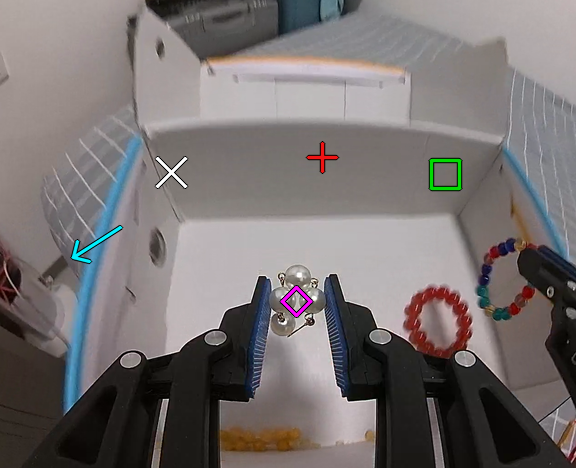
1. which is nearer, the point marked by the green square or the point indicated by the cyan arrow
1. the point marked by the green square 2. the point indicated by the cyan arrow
1
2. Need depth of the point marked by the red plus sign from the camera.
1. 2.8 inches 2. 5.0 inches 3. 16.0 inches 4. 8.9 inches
4
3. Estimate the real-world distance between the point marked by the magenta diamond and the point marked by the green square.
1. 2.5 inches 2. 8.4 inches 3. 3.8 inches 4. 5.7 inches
2
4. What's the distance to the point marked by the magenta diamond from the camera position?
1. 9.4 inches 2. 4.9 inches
2
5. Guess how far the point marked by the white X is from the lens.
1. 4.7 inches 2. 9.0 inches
2
